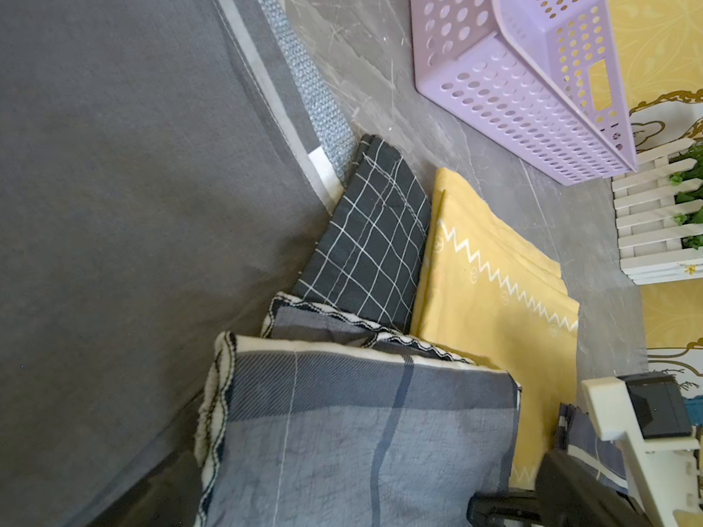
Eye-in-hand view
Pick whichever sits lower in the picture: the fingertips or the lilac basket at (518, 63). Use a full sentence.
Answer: The fingertips are lower in the picture.
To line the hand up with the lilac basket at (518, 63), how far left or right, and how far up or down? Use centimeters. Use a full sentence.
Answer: To point right at the lilac basket at (518, 63), I need to shift 11.4 cm right and 9.5 cm up.
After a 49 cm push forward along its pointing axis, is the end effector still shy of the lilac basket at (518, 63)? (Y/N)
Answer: N.
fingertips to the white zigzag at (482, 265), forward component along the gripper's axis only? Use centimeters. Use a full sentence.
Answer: To be level with the white zigzag at (482, 265), the gripper must still advance 18.2 cm.
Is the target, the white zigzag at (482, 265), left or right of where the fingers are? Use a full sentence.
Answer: Horizontally, the white zigzag at (482, 265) is offset from the gripper to the right.
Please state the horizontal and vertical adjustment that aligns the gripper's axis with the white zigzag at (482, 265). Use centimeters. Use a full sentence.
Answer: Aligning the claw with the white zigzag at (482, 265) in gripper coordinates takes 9.2 cm right and 3.4 cm down.
